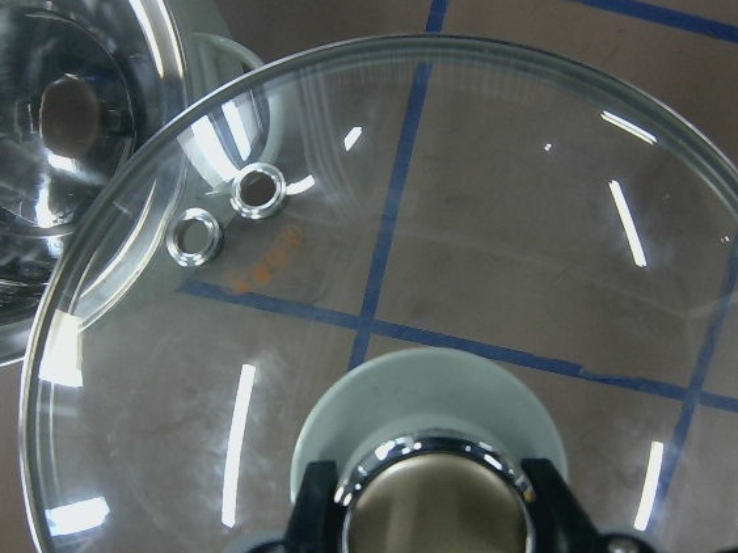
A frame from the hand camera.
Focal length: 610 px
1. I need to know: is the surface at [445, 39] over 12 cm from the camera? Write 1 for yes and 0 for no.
1
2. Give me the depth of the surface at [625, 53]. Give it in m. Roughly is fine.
0.38 m
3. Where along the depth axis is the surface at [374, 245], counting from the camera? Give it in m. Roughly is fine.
0.30 m
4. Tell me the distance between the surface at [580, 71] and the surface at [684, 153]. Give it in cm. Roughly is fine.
4 cm
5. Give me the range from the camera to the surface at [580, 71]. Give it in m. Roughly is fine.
0.17 m
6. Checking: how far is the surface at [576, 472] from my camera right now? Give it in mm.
420 mm
